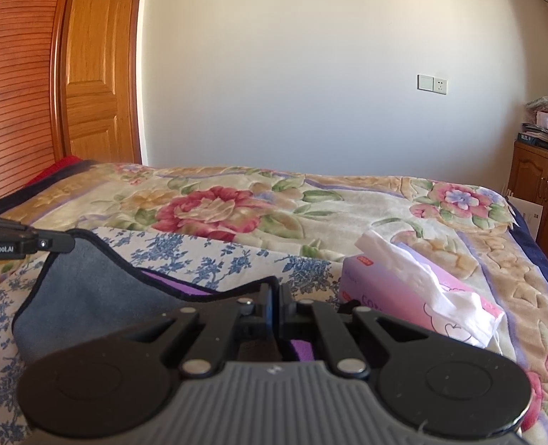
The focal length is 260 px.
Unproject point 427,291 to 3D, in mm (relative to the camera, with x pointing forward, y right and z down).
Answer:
(167, 114, 50)

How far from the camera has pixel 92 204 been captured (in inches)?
23.47

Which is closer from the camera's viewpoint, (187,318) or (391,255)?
(187,318)

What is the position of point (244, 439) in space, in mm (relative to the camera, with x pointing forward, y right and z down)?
(34, -5, 38)

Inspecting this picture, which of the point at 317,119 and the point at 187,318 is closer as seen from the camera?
the point at 187,318

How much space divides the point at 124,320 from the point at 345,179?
24.66 inches

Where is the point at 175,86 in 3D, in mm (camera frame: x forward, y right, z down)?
(1517, -663, -916)

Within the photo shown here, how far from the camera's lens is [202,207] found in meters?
0.597

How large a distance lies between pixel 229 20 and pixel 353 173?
1204 mm

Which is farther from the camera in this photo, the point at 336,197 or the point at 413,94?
the point at 413,94

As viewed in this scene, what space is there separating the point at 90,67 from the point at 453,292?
1.921 m

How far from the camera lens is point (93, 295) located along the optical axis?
18.0 centimetres

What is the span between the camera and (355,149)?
4.459 ft

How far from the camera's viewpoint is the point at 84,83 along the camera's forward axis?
1131mm

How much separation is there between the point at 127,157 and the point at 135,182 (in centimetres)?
113.5

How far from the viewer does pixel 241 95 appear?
1.426 meters

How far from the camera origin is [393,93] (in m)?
1.169

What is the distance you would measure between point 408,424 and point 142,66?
2.149m

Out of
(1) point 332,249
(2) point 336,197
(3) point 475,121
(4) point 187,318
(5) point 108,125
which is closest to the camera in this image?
(4) point 187,318

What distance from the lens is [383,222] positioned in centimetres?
50.0

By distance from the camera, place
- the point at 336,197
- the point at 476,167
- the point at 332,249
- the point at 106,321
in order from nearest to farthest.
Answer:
the point at 106,321 < the point at 332,249 < the point at 336,197 < the point at 476,167

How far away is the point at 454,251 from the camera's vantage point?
0.385 meters

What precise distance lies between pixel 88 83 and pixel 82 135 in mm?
342
